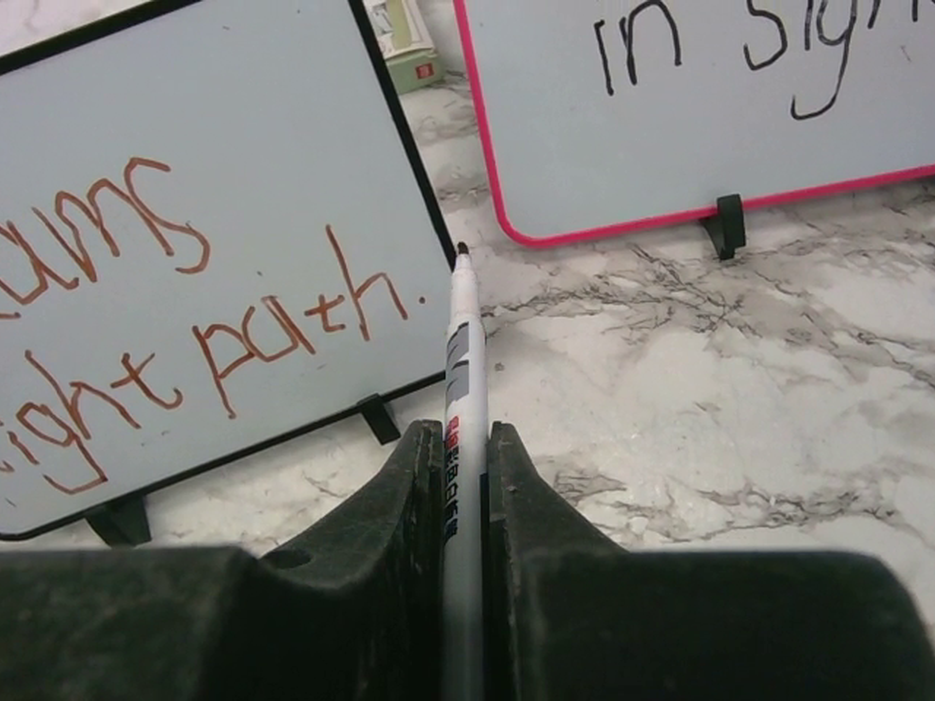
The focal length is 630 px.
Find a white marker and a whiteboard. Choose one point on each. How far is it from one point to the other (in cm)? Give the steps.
White marker: at (459, 352), depth ≈ 15.9 cm
Whiteboard: at (135, 175), depth ≈ 26.4 cm
Offset across the image ≈ 16.1 cm
Depth offset = 26.4 - 15.9 = 10.5 cm
Distance = √(offset across the image² + depth offset²) = √(16.1² + 10.5²) = 19.2 cm
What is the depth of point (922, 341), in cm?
35.7
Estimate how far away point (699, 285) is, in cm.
38.4
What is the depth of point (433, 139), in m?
0.445
